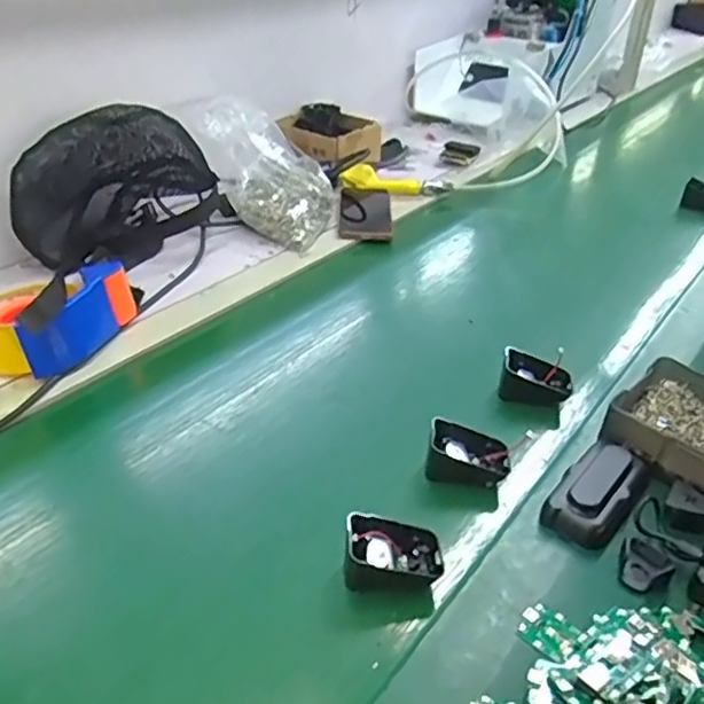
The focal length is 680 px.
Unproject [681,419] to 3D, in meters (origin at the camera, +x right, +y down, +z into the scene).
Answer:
(0.302, 0.061, 0.620)

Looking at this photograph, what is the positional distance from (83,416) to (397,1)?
101.2cm

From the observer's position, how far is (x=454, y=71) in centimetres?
146.2

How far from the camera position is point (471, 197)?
112.2 cm

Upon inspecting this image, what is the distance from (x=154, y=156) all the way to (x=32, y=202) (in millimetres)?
160

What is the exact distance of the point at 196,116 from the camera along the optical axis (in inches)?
33.82

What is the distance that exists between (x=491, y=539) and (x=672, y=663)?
147 mm

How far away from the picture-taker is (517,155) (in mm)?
1227

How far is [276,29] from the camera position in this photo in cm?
128.9

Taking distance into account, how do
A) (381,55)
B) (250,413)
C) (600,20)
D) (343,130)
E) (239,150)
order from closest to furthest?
(250,413)
(239,150)
(343,130)
(381,55)
(600,20)

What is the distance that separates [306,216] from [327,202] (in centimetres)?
5.4

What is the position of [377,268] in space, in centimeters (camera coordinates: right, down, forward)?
(3.6, -11.7, 95.2)

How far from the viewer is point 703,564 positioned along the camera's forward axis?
47.2cm

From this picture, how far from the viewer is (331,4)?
1230 mm

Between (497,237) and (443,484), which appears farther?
(497,237)

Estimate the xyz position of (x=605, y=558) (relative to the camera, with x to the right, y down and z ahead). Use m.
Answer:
(0.187, 0.152, 0.497)

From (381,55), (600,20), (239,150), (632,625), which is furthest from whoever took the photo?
(600,20)

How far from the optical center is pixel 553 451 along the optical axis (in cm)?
60.3

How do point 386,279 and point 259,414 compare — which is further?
point 386,279

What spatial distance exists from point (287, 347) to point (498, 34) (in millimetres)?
1093

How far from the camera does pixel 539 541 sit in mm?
508

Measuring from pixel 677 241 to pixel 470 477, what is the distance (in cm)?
78.1

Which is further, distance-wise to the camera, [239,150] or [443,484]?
[239,150]
